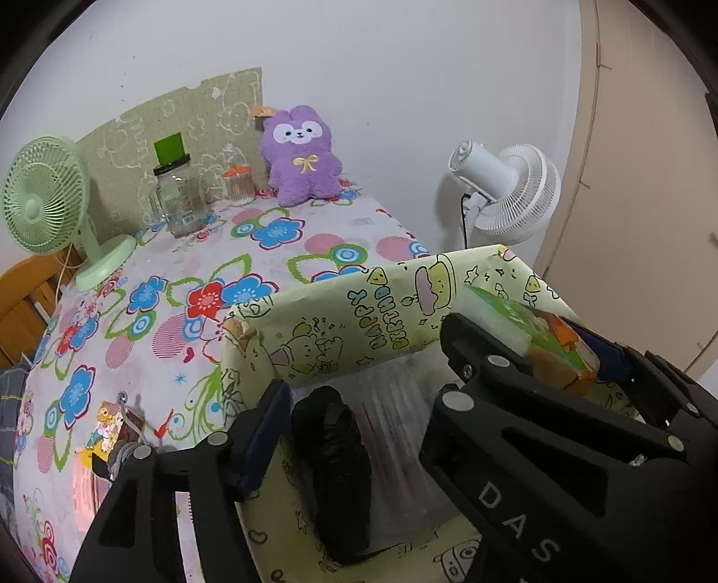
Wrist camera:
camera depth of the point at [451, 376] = 18.5 cm
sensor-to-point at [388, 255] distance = 33.8 cm
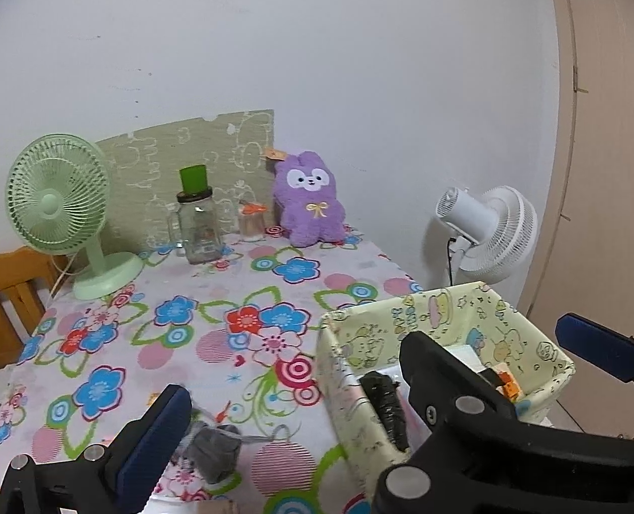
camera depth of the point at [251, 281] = 51.3 cm
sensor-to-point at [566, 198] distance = 88.1 cm
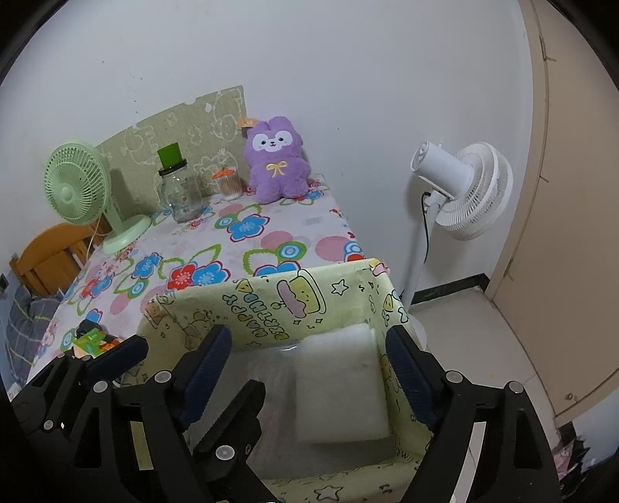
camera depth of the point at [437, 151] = 46.4 cm
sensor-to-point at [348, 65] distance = 44.2 cm
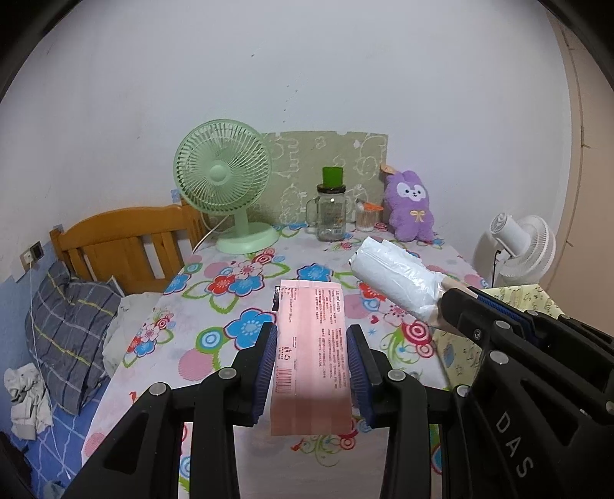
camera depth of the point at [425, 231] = 58.7 cm
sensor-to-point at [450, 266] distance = 49.0 cm
